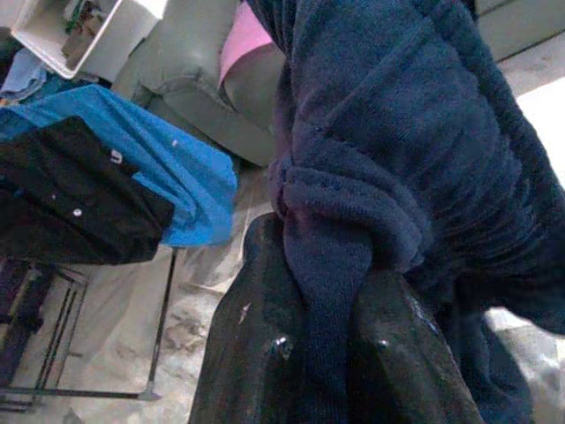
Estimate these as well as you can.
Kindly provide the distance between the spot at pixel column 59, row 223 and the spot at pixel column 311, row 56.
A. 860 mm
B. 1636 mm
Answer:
A.
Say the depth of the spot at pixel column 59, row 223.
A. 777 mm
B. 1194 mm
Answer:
A.
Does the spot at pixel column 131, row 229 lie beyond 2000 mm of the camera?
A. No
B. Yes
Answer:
A.
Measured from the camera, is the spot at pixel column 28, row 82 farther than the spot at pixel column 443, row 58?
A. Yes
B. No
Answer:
A.
